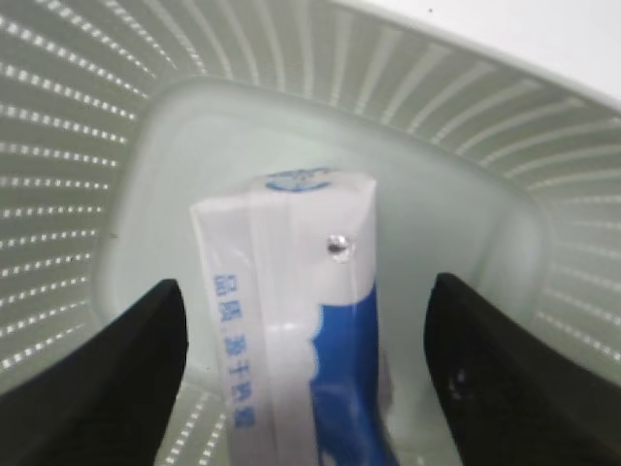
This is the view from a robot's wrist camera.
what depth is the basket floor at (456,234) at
~18.9 centimeters
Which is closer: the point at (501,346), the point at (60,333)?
the point at (501,346)
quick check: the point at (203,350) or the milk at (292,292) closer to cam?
the milk at (292,292)
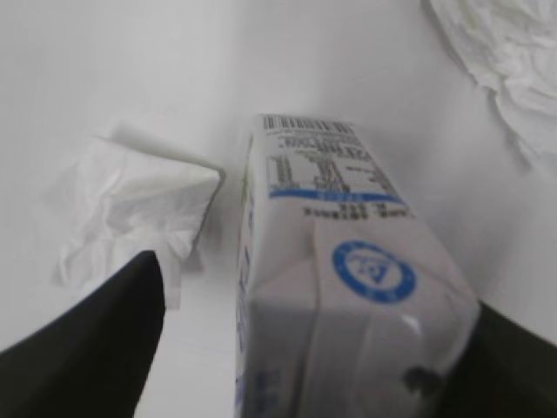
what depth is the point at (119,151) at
~15.1 centimeters
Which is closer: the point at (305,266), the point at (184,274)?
the point at (305,266)
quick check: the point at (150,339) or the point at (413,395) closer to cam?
the point at (413,395)
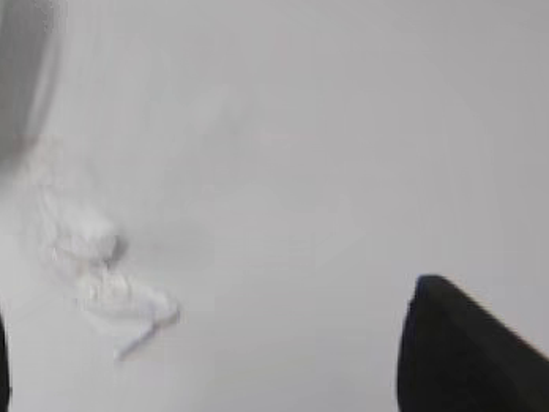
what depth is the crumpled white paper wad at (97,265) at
~42.6 centimeters
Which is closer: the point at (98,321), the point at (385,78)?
the point at (98,321)
